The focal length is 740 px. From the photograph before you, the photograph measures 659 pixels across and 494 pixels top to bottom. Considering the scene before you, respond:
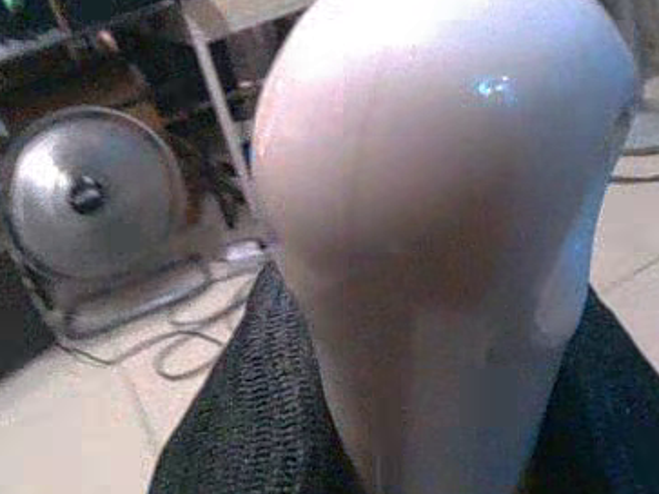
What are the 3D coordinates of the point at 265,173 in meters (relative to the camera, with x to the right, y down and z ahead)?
(-0.005, -0.006, 0.061)

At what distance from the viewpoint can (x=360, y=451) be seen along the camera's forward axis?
6.0 centimetres

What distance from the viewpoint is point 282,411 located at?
62 millimetres

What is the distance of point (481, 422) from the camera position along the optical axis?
0.06 m

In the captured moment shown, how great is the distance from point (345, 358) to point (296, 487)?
0.01 meters

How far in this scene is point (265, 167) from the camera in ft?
0.20

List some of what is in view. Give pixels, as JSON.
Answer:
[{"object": "pale handle", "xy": [443, 240]}]

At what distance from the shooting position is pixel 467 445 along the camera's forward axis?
0.06m

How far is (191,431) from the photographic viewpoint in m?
0.07

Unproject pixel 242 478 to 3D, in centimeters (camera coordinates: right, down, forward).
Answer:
(-0.7, 1.9, 6.1)

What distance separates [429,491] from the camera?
0.212 ft

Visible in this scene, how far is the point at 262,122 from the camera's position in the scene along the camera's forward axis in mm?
63
